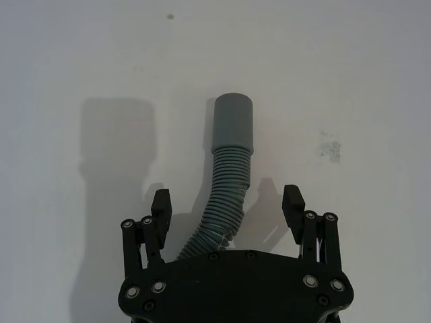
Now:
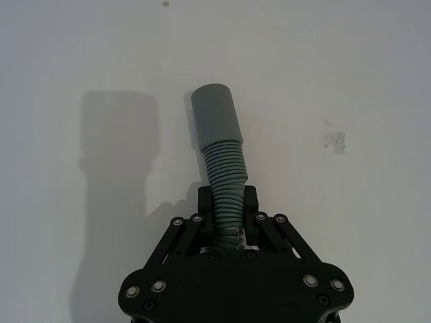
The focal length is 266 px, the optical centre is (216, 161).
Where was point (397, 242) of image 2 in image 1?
[389, 247]
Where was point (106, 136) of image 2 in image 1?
[115, 142]
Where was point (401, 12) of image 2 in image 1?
[393, 31]
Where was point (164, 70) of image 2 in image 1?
[171, 81]
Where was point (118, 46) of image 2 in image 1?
[128, 58]
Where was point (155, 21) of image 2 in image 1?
[163, 35]
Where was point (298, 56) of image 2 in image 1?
[297, 70]
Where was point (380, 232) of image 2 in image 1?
[373, 237]
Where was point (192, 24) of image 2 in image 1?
[197, 38]
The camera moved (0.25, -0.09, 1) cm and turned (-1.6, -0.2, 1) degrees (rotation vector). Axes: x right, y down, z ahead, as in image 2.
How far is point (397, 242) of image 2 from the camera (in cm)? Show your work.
In image 1: (389, 247)
Lens distortion: small
Without the rotation = (389, 247) rotated by (1.6, 0.2, -1) degrees = (390, 236)
Disparity in x = 390 − 397 = -7 px, too small to triangulate
Estimated depth ≈ 16.4 cm
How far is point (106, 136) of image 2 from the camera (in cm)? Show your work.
In image 1: (115, 142)
Lens distortion: small
Without the rotation = (115, 142) rotated by (1.6, 0.2, -1) degrees = (115, 136)
Disparity in x = 115 − 106 = 9 px, too small to triangulate
Estimated depth ≈ 16.4 cm
